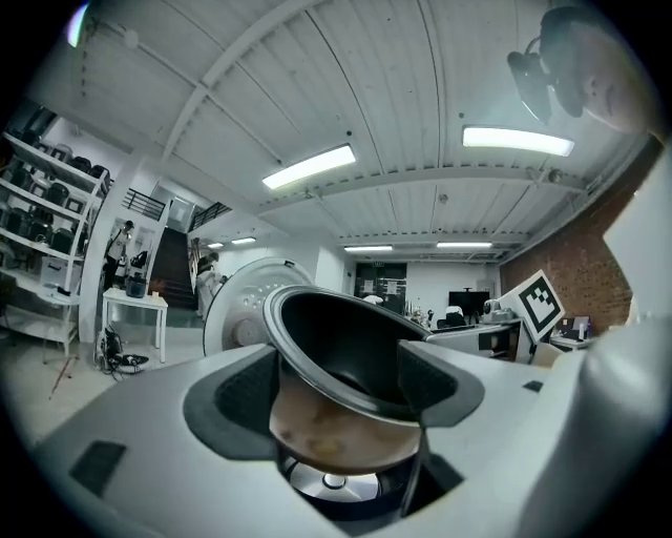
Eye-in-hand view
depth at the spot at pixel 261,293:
0.25 m
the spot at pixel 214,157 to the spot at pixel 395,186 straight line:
2.66 m
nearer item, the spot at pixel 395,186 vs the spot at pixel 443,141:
The spot at pixel 443,141
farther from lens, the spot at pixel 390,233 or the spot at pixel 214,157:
The spot at pixel 390,233
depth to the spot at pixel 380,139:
1.46 m
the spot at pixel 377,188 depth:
2.03 m
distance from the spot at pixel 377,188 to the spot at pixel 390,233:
1.93 m
